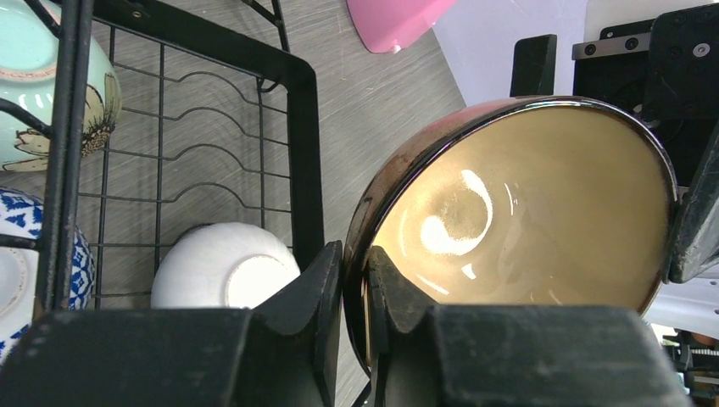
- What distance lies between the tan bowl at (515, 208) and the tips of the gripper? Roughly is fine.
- Around 83 mm.
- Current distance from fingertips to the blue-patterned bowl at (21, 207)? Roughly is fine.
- Around 194 mm.
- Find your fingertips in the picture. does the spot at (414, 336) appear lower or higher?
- Lower.
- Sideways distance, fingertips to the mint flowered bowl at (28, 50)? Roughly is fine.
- Left 178 mm.
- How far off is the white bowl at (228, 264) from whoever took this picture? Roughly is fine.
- Around 254 mm.
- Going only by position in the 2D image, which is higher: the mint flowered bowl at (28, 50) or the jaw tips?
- The mint flowered bowl at (28, 50).
